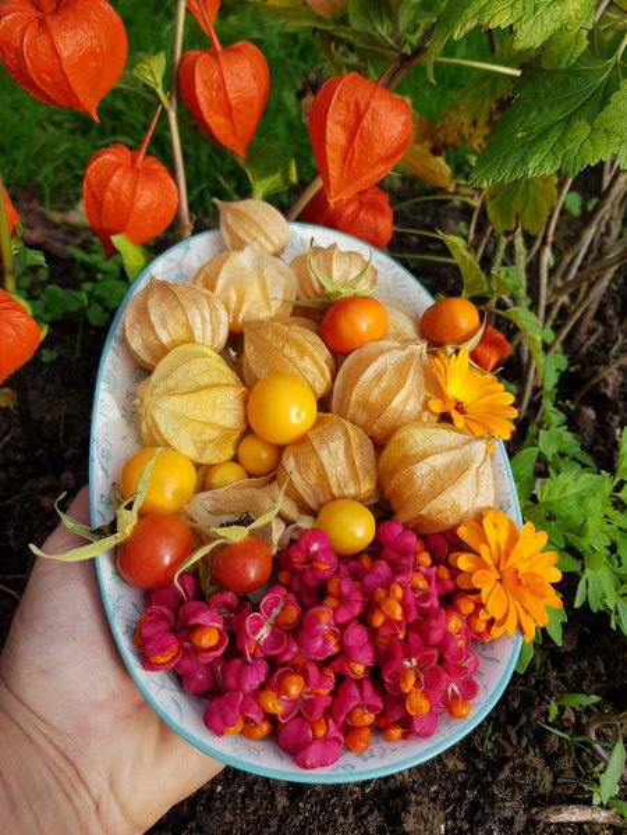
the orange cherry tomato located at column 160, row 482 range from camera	40.1cm
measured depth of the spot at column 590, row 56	38.6cm
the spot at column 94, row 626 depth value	39.6cm
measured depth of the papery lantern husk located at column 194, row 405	41.2cm
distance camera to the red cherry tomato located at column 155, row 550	38.5cm
